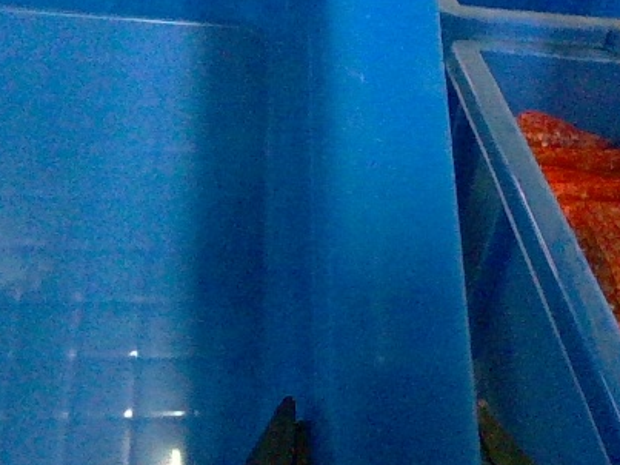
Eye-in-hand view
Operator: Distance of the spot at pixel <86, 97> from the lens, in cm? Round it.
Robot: 27 centimetres
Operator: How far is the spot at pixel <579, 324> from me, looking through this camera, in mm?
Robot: 219 millimetres
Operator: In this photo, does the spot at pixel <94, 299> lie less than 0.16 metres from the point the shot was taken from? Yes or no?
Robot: no
